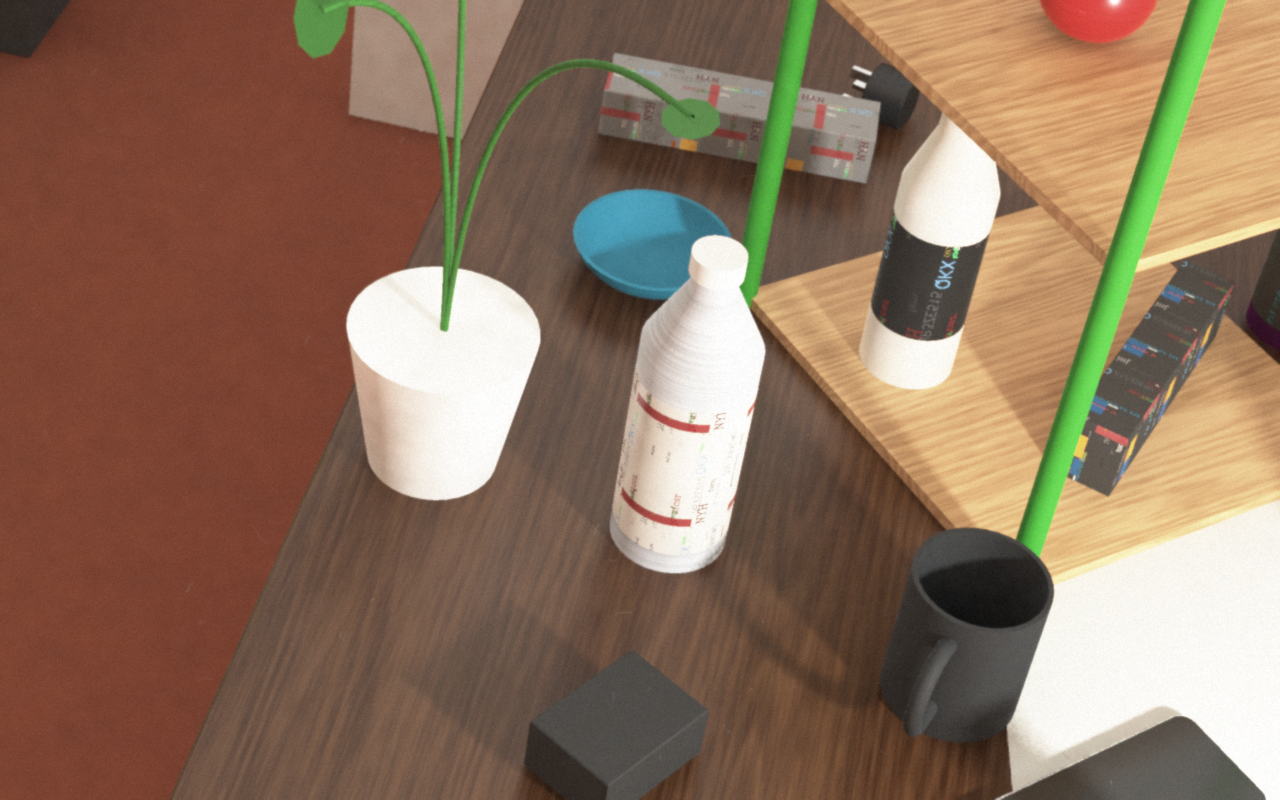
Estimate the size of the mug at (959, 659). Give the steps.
Physical span ~ 11.7 cm
Edges: (937, 738), (996, 532)
Span in the image = sqrt((996 - 937)**2 + (738 - 532)**2) = 214 px
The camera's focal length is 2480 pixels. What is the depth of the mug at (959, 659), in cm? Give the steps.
Depth = focal length * physical span / span in the image = 2480 * 11.7 / 214 = 135.6 cm
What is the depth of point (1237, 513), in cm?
151.6
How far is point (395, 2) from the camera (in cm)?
275.4
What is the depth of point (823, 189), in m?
1.715
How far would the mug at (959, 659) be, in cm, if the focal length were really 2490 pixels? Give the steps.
Depth = focal length * physical span / span in the image = 2490 * 11.7 / 214 = 136.1 cm
